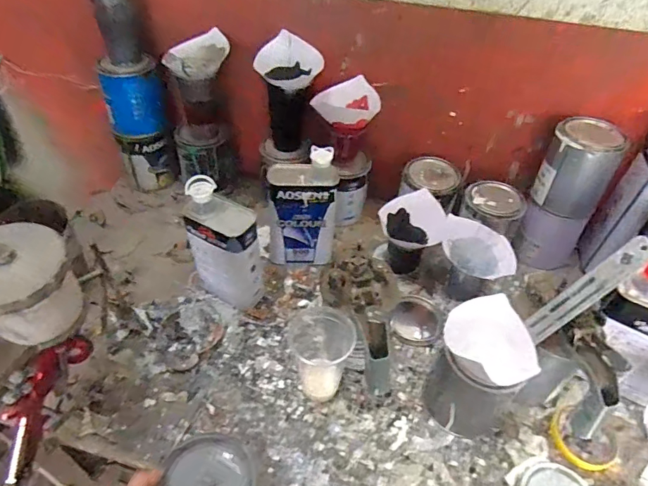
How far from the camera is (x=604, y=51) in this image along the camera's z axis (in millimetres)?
710

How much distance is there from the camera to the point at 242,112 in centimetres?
88.8

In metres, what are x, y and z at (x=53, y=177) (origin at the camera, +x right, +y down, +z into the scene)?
(-0.777, -0.187, 1.299)

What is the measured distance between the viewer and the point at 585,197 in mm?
760

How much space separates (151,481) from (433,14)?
76.4 centimetres

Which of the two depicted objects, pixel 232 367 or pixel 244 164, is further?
pixel 244 164

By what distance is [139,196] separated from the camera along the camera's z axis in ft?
3.143

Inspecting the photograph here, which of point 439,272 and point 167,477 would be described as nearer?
point 167,477

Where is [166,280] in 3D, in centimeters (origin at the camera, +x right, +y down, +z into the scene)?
(-28.5, 6.8, 81.9)

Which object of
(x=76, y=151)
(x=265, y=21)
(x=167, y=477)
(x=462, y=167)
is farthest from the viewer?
(x=76, y=151)

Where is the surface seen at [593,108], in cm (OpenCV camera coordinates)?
(44.7, -22.4, 75.1)

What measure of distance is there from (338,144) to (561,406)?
0.556 m

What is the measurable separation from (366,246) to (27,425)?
2.032ft

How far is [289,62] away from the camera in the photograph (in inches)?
31.62

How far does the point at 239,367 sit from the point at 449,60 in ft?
2.015

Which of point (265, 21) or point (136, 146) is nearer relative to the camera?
point (265, 21)

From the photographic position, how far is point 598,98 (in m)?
0.744

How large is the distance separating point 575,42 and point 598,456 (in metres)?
0.618

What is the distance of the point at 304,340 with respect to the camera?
73.0 cm

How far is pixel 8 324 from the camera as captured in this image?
0.456m

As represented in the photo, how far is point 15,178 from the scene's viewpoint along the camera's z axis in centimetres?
116.8

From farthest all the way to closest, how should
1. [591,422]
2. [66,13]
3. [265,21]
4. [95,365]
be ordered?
[66,13], [265,21], [95,365], [591,422]

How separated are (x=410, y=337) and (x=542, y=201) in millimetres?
329
